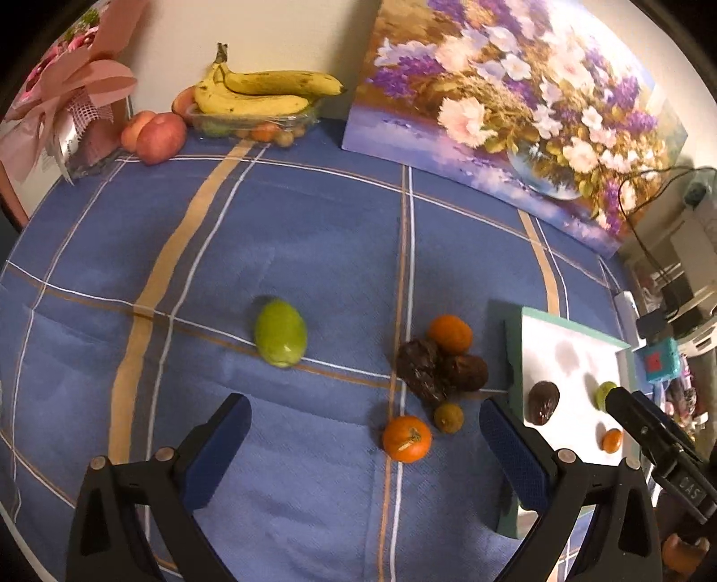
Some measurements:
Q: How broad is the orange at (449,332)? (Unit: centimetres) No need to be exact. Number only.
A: 4
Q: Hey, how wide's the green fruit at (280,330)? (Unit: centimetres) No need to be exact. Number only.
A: 4
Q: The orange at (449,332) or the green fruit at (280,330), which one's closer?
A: green fruit
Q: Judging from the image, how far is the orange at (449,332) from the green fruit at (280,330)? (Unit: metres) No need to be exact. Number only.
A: 0.13
